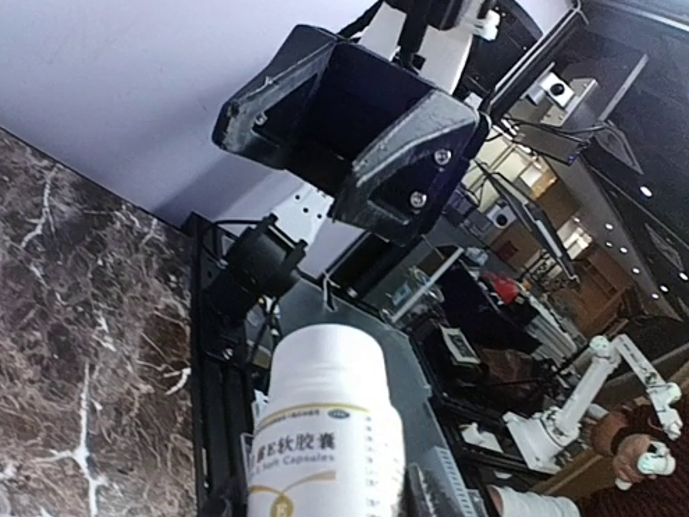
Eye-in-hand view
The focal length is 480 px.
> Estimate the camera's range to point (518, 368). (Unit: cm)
The depth at point (518, 368) is 351 centimeters.
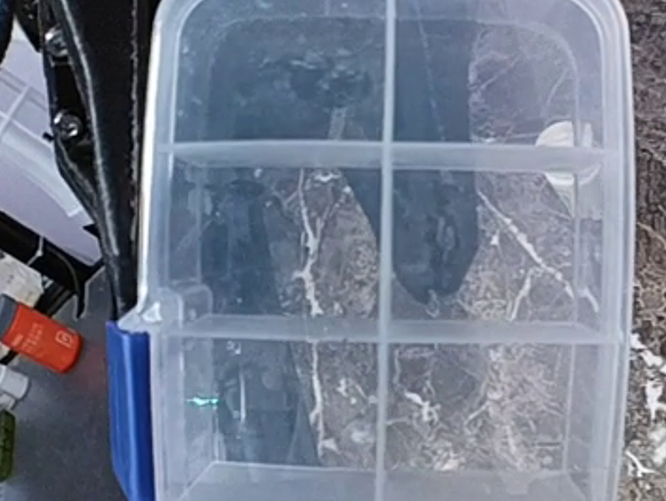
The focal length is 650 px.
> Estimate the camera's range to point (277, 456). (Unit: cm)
The depth at point (277, 456) is 8 centimeters.
